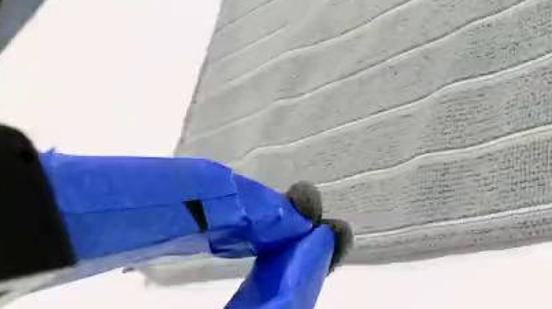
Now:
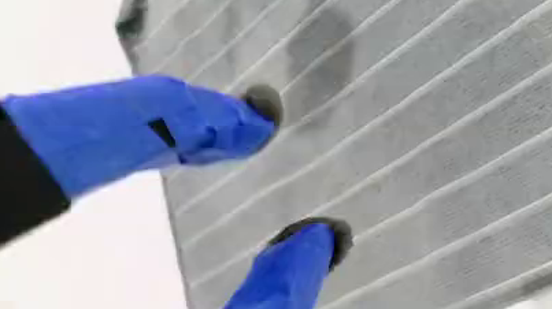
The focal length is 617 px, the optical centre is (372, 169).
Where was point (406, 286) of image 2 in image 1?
[370, 191]
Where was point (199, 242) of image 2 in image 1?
[212, 99]
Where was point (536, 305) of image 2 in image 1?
[508, 256]
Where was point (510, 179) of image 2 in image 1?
[550, 82]
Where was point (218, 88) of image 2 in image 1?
out of view
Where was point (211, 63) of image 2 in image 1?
out of view
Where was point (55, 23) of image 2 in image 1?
out of view
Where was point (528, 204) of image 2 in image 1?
out of view
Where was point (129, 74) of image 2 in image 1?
out of view
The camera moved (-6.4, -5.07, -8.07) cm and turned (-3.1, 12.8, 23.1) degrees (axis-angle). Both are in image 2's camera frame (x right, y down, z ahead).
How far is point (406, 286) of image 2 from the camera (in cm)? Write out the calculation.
Match in image 1: (370, 191)
Lens distortion: small
Corrected for the turn = (370, 191) rotated by (3.1, -12.8, -23.1) degrees = (236, 185)
Disparity in x = 236 - 406 = -170 px
Pixels from centre = 236 - 372 = -136 px
Depth = (focal length · move right - pixels from centre · move ahead) / disparity = (617 · (-6.4) - (-136) · (-8.07)) / (-170) = (-3948.8 - 1097.52) / (-170) = -5046.32 / (-170) = 29.7 cm
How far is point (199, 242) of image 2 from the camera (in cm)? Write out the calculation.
Match in image 1: (212, 99)
Lens distortion: small
Corrected for the turn = (212, 99) rotated by (3.1, -12.8, -23.1) degrees = (32, 162)
Disparity in x = 32 - 199 = -167 px
Pixels from centre = 32 - 372 = -340 px
Depth = (focal length · move right - pixels from centre · move ahead) / disparity = (617 · (-6.4) - (-340) · (-8.07)) / (-167) = (-3948.8 - 2743.8) / (-167) = -6692.6 / (-167) = 40.1 cm
